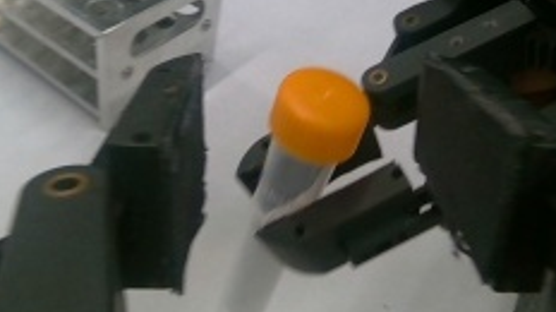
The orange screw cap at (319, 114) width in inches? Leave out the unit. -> 0.8
